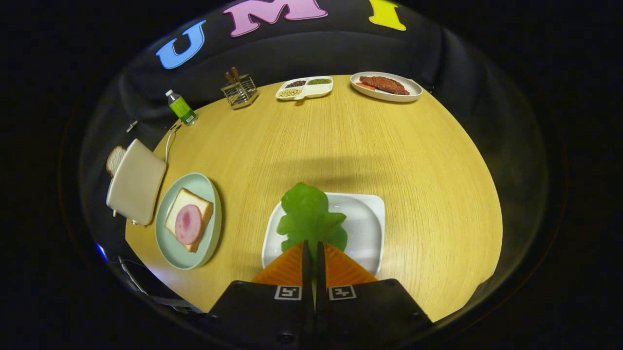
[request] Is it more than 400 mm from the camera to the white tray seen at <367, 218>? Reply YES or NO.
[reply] NO
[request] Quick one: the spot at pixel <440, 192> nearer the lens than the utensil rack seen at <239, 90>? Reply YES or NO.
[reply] YES
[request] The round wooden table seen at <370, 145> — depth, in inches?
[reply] 9.9 in
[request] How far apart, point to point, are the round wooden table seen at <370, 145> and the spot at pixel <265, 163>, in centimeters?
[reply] 18.2 cm
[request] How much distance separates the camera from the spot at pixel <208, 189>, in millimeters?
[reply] 238 mm
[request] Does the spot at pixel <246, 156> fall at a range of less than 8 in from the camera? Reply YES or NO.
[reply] NO
